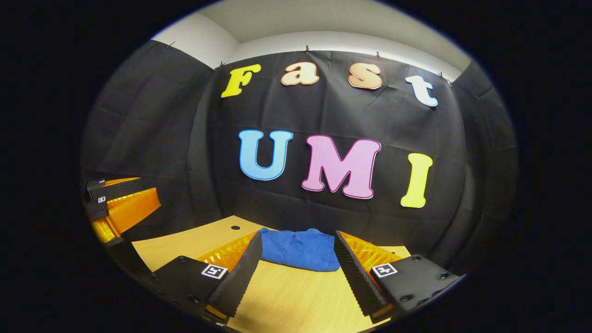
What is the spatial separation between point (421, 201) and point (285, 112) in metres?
0.918

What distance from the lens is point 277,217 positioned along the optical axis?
0.801 m

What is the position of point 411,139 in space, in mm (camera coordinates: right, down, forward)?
(591, -177, 587)

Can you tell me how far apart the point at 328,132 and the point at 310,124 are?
0.107 m

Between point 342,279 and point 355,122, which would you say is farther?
point 355,122

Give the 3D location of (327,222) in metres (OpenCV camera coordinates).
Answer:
(0.156, 0.309, 0.716)

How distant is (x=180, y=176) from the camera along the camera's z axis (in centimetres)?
75.3

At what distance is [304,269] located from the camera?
46.8 cm

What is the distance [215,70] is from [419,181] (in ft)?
5.721

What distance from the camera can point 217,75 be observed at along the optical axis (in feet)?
2.937

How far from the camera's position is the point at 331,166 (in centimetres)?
69.3

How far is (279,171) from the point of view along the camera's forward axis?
0.770m

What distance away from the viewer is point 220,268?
6.5 cm

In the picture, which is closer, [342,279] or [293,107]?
[342,279]

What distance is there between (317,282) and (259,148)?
778 mm

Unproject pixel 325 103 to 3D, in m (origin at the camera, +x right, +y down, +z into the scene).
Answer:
(0.153, -0.401, 0.710)

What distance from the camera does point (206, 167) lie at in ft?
2.864

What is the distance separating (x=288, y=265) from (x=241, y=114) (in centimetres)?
94.7

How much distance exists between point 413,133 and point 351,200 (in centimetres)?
53.0

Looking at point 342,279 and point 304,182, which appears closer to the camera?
point 342,279

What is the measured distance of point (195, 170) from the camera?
0.821 m
